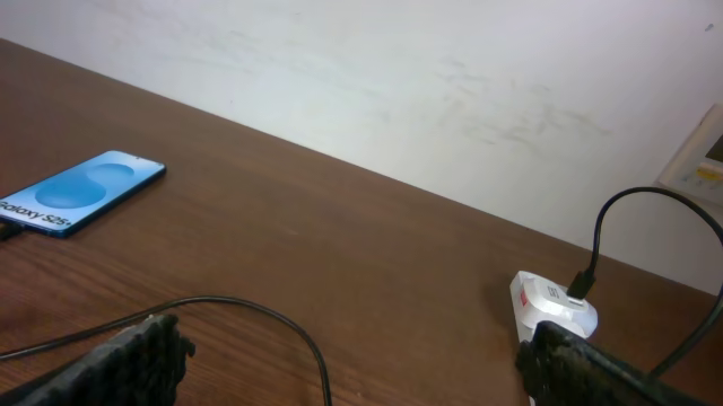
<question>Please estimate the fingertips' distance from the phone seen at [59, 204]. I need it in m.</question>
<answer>0.375</answer>
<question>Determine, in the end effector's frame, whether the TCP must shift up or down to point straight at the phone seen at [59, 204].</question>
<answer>down</answer>
